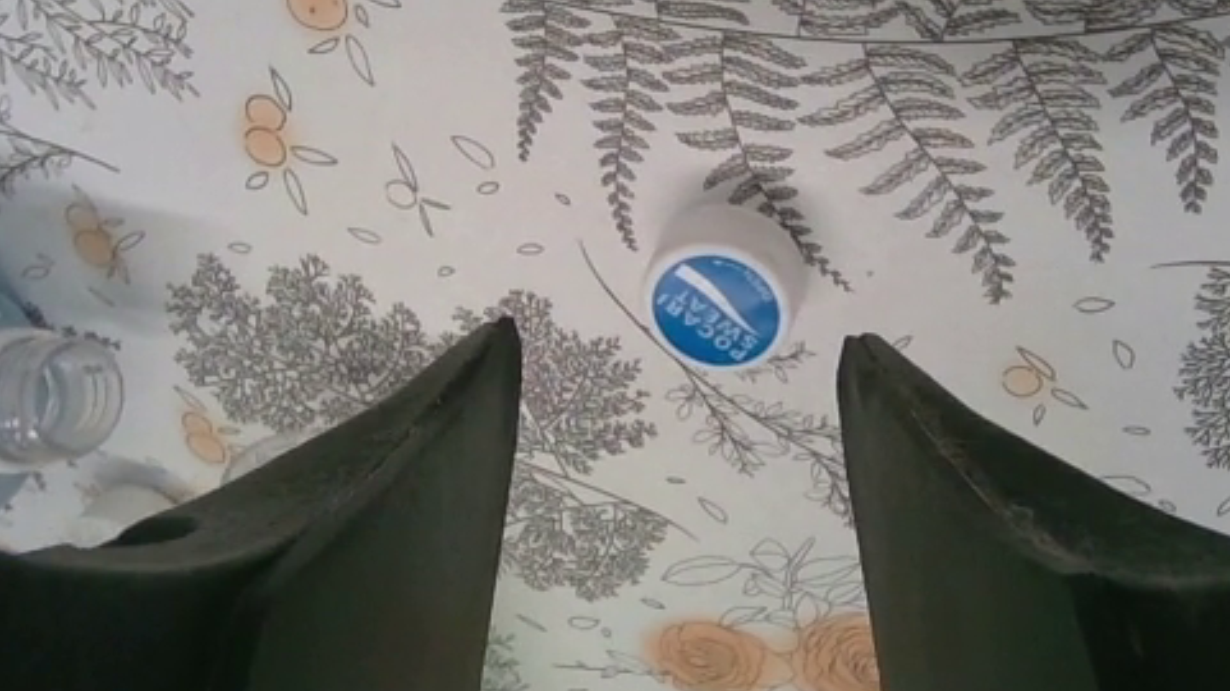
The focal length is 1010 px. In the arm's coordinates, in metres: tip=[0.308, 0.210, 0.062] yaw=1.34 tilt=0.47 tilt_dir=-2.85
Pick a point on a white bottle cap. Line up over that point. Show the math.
White bottle cap: at (727, 272)
Where the gripper would land: (740, 217)
Gap right in the picture: about -0.001 m
Gap up in the picture: about -0.008 m
Picture right, in the arm's axes = (cos(yaw), sin(yaw)) = (cos(1.34), sin(1.34)) = (0.229, 0.973)
Picture up, in the arm's axes = (-sin(yaw), cos(yaw)) = (-0.973, 0.229)
Move = gap right * picture right + gap up * picture up = -0.001 * (0.229, 0.973) + (-0.008) * (-0.973, 0.229) = (0.008, -0.003) m
New position = tip + move = (0.308, 0.210) + (0.008, -0.003) = (0.316, 0.207) m
Distance to move = sqrt(0.008^2 + (-0.003)^2) = 0.009 m
Lined up before moving (within 0.02 m)? 0.009 < 0.02, so yes
